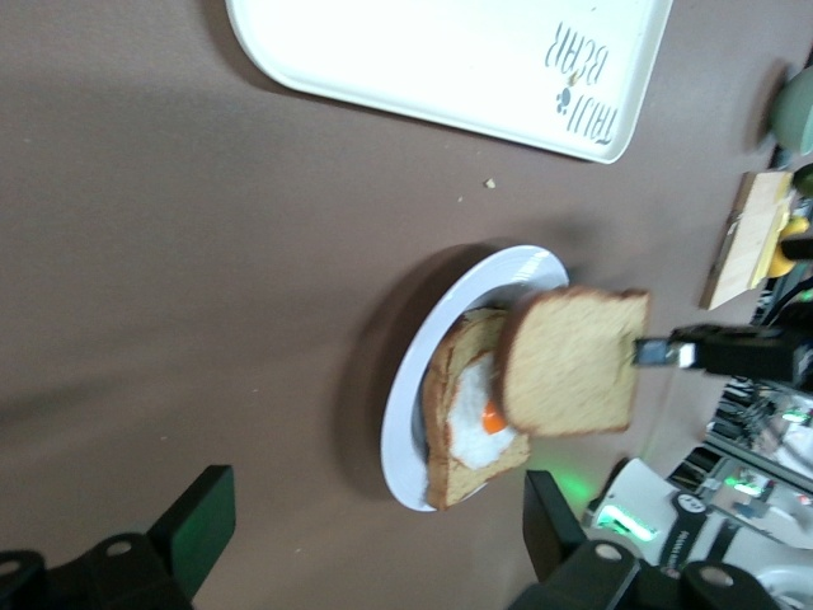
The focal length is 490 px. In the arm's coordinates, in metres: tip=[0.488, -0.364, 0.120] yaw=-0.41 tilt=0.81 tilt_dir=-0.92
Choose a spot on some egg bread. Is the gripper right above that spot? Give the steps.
Egg bread: pixel (473, 426)
Spot straight below the gripper: (220, 356)
Offset right in the picture ≈ 0.153 m
Offset up in the picture ≈ -0.106 m
Picture right, in the arm's axes = (cos(yaw), sin(yaw)) = (cos(-0.41), sin(-0.41)) = (0.917, -0.399)
Picture up, in the arm's axes = (-sin(yaw), cos(yaw)) = (0.399, 0.917)
Move = offset right × picture right + offset up × picture up = 0.153 × (0.917, -0.399) + (-0.106) × (0.399, 0.917) = (0.098, -0.158) m
Goal = tip + move = (0.488, -0.364) + (0.098, -0.158) = (0.586, -0.522) m
Distance to move = √(0.098² + (-0.158)²) = 0.186 m
Lined up (within 0.02 m)? 0.186 ≥ 0.02, so no
